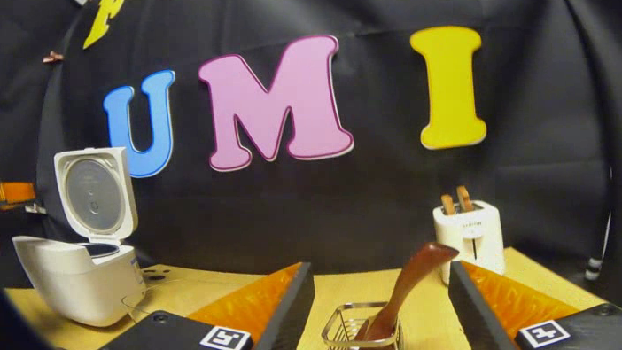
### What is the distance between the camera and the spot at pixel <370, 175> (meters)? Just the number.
0.601

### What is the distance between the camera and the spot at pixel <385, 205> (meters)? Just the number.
0.612

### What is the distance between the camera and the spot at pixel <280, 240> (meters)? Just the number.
0.686

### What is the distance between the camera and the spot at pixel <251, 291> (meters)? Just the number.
0.122

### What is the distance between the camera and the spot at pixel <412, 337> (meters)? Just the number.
0.335

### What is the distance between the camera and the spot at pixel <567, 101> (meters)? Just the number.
0.423

